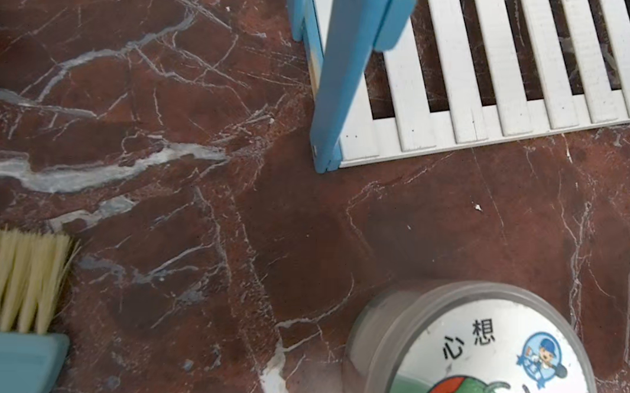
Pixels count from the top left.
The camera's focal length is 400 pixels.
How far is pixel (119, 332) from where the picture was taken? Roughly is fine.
About 21 cm
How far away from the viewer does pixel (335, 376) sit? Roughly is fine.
About 20 cm
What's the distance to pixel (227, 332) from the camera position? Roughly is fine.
About 21 cm
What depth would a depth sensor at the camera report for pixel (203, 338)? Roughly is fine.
About 21 cm
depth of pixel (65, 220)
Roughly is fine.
About 21 cm
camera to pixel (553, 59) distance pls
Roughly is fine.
About 22 cm
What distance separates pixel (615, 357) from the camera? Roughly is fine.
About 21 cm
